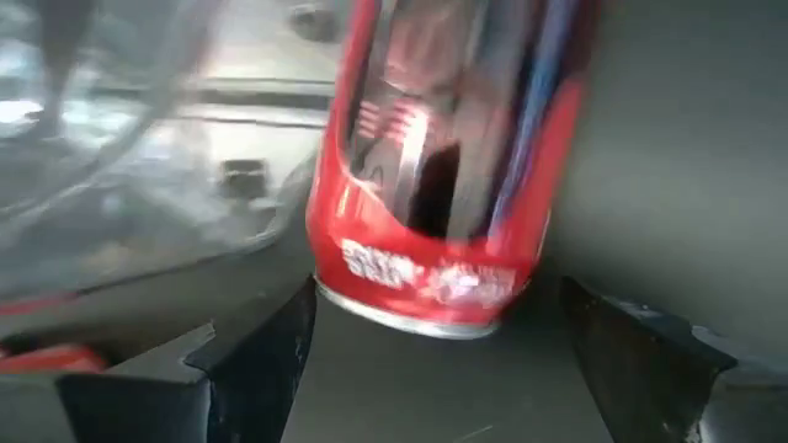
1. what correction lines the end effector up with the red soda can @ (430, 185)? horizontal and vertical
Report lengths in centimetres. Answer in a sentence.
Jog 0.4 centimeters to the left and 3.2 centimeters up.
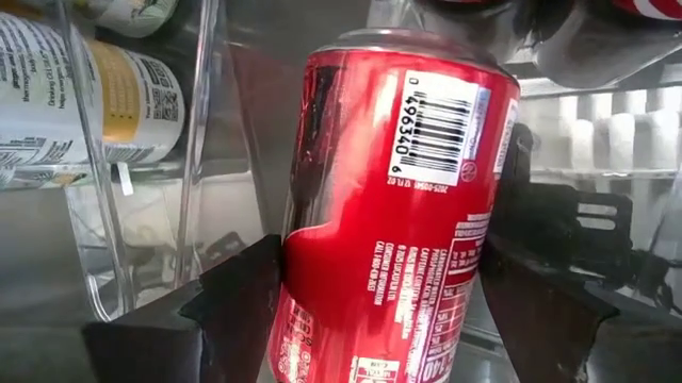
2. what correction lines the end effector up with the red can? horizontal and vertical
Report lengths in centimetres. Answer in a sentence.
Jog 0.1 centimeters to the right and 2.4 centimeters up.
